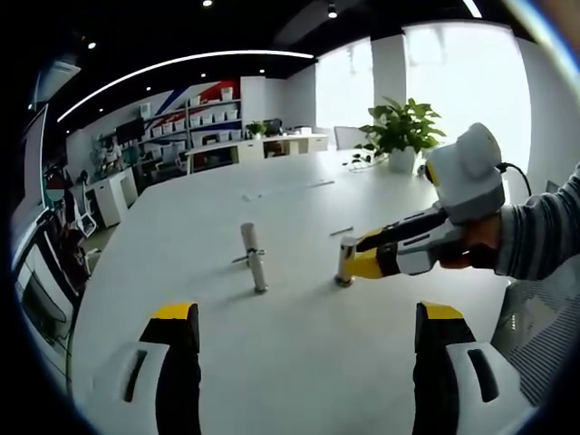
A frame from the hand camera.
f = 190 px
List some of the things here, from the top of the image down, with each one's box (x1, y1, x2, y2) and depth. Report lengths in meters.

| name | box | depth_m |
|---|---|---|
| white storage bin | [221, 87, 233, 101] | 3.972 |
| green potted plant | [353, 97, 446, 173] | 0.690 |
| white storage bin | [227, 110, 238, 121] | 4.244 |
| white storage bin | [189, 115, 201, 128] | 3.807 |
| green potted plant | [246, 121, 266, 140] | 2.985 |
| gray office chair | [334, 126, 368, 150] | 1.639 |
| white cabinet | [308, 137, 328, 152] | 3.250 |
| white cabinet | [237, 140, 264, 163] | 2.713 |

